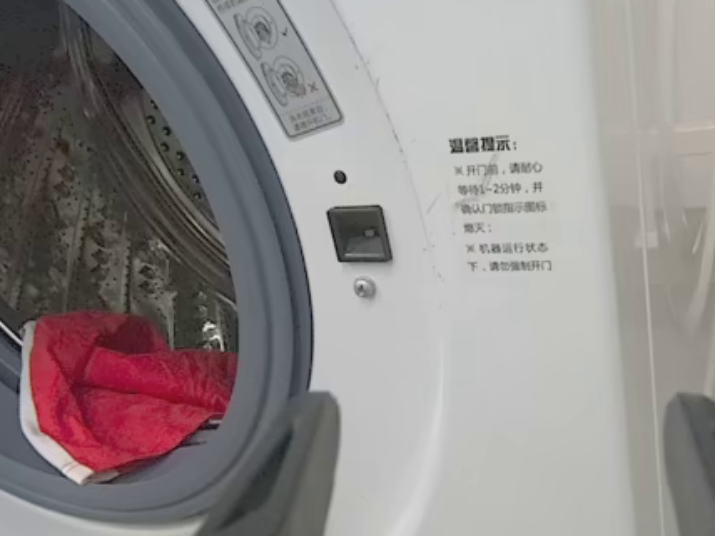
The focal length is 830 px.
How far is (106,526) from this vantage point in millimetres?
468

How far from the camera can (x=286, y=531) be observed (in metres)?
0.08

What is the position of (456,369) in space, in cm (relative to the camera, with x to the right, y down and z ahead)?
(3.6, 3.6, 28.7)

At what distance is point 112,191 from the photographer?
0.72 metres

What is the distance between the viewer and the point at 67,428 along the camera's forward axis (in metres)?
0.49

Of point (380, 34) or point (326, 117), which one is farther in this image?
point (326, 117)

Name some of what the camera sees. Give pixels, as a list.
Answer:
- grey ring (116, 403)

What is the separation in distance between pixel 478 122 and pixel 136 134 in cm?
53.8

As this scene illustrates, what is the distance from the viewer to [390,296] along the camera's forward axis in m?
0.31

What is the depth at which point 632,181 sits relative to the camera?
258 millimetres

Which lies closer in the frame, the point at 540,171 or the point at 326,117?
the point at 540,171

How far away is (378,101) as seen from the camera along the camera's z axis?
0.891 feet

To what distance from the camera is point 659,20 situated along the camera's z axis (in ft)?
1.01

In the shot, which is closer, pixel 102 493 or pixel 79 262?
pixel 102 493

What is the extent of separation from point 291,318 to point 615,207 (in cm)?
14.4

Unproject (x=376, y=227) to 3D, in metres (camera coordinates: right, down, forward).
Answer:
(0.008, -0.014, 0.297)

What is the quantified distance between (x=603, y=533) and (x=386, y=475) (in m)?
0.10

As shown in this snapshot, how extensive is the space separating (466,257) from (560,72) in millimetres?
69
